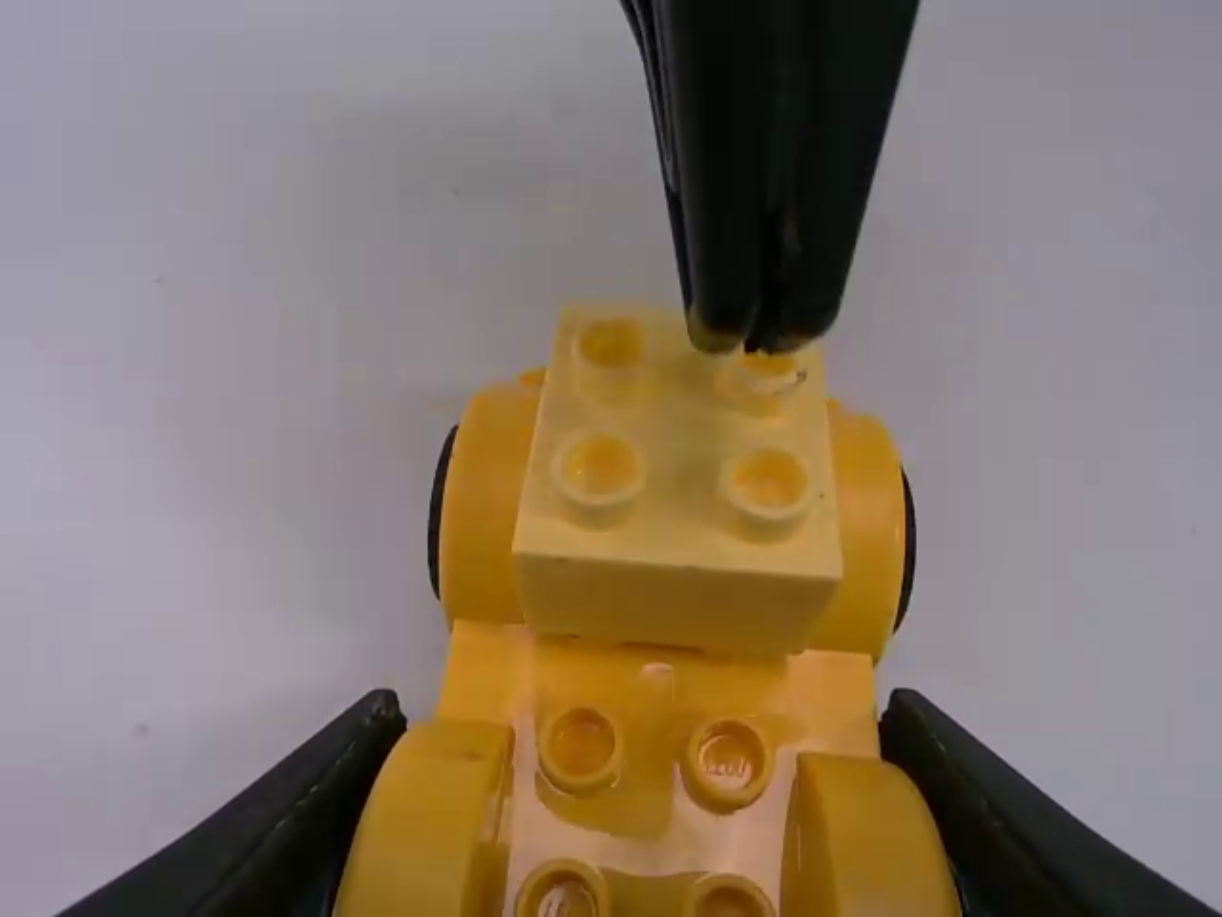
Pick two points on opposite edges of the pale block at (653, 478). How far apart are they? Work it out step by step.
Physical span ≈ 3.2 cm
Edges: (527, 463), (836, 501)
Apparent span = √((836 − 527)² + (501 − 463)²) = 311 px
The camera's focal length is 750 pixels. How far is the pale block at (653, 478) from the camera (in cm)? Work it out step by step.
Distance = focal length × physical span ÷ apparent span = 750 × 3.2 ÷ 311 = 7.7 cm
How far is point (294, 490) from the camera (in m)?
0.124
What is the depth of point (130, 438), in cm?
12.9
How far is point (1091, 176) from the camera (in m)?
0.176
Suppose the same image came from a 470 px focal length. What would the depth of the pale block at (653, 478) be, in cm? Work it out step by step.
Distance = focal length × physical span ÷ apparent span = 470 × 3.2 ÷ 311 = 4.8 cm
